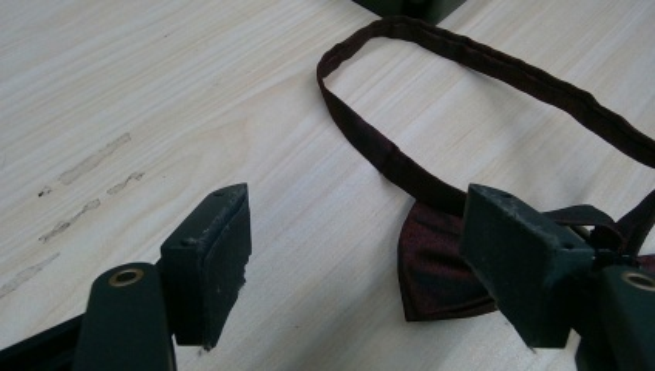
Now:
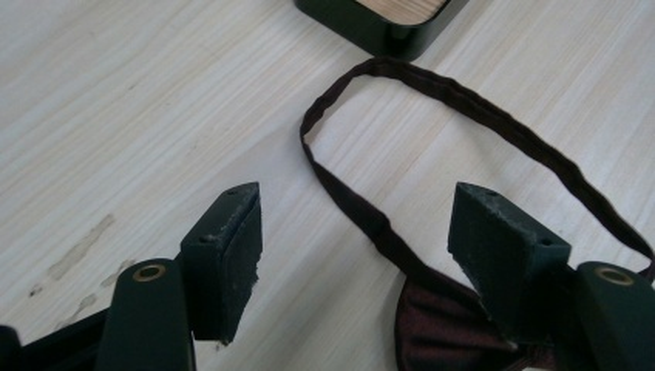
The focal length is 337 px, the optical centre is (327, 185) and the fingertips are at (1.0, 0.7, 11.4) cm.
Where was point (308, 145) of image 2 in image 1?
[326, 87]
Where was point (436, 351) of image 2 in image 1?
[442, 268]
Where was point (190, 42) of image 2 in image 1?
[225, 5]
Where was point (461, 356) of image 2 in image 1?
[464, 275]
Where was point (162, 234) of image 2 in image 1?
[175, 152]
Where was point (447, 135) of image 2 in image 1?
[460, 88]
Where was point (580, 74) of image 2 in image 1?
[594, 47]
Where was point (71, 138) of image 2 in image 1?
[104, 71]
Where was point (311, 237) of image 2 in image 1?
[319, 164]
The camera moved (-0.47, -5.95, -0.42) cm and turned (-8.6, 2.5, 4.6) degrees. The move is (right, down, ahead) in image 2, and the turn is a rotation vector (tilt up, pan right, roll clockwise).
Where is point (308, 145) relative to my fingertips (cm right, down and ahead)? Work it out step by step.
In image 1: (326, 87)
Lens distortion: small
Without the rotation = (326, 87) rotated by (8.6, -2.5, -4.6) degrees = (300, 30)
Disparity in y = 30 − 145 = -115 px
Pixels from centre = 30 − 185 = -155 px
Depth = (focal length × move down − pixels from centre × move ahead) / disparity = (337 × (-5.95) − (-155) × (-0.42)) / (-115) = (-2005.15 − 65.1) / (-115) = -2070.25 / (-115) = 18.0 cm
Right of the camera = (x − centre x) × depth / focal length = (308 − 327) × 18.0 / 337 = -1.0 cm
Down from the camera = (y − centre y) × depth / focal length = (145 − 185) × 18.0 / 337 = -2.1 cm
Offset = (right, down, depth) − fingertips = (-1.0, -2.1, 18.0) − (1.0, 0.7, 11.4) = (-2.0, -2.8, 6.6) cm
Between the fingers? no
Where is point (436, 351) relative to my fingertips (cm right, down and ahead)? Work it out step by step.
In image 1: (442, 268)
Lens distortion: small
Without the rotation = (442, 268) rotated by (8.6, -2.5, -4.6) degrees = (427, 207)
Disparity in y = 207 − 351 = -144 px
Pixels from centre = 207 − 185 = 22 px
Depth = (focal length × move down − pixels from centre × move ahead) / disparity = (337 × (-5.95) − 22 × (-0.42)) / (-144) = (-2005.15 − (-9.24)) / (-144) = -1995.91 / (-144) = 13.9 cm
Right of the camera = (x − centre x) × depth / focal length = (436 − 327) × 13.9 / 337 = 4.5 cm
Down from the camera = (y − centre y) × depth / focal length = (351 − 185) × 13.9 / 337 = 6.8 cm
Offset = (right, down, depth) − fingertips = (4.5, 6.8, 13.9) − (1.0, 0.7, 11.4) = (3.5, 6.1, 2.5) cm
Between the fingers? no
